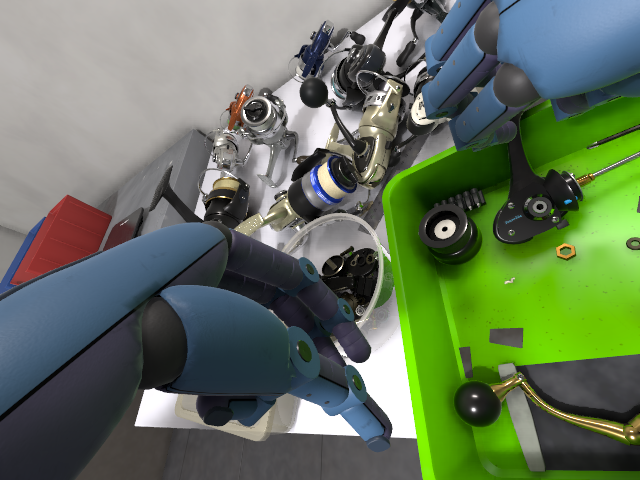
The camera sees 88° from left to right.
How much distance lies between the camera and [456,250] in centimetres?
30.0

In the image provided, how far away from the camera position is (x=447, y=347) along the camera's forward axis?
0.923 ft

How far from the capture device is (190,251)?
104 millimetres

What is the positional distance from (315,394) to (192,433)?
1.774m

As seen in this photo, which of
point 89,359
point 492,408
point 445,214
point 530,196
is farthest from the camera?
point 445,214

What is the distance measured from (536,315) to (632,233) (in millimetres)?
89

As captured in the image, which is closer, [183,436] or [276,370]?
[276,370]

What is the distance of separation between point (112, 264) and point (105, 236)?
41.32 inches

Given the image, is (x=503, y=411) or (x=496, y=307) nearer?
(x=503, y=411)

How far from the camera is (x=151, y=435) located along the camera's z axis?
5.203ft

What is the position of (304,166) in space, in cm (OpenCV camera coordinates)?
(-2.0, -9.6, 43.5)

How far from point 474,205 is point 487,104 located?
8.29 inches

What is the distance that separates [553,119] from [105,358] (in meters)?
0.339

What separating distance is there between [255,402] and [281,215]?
0.311 metres

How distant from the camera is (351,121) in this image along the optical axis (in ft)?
1.738

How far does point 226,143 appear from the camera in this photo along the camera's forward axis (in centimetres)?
65.3

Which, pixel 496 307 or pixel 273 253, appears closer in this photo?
pixel 273 253

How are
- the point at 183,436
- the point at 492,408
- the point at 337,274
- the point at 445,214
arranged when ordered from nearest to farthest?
the point at 492,408 → the point at 445,214 → the point at 337,274 → the point at 183,436

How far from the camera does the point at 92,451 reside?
0.063 meters

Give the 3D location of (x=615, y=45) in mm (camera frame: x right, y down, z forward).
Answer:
(82, -54, 93)

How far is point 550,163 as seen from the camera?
301mm

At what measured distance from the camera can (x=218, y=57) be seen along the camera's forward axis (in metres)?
0.720

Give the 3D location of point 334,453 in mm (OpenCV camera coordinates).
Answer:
(48, 702, 1099)
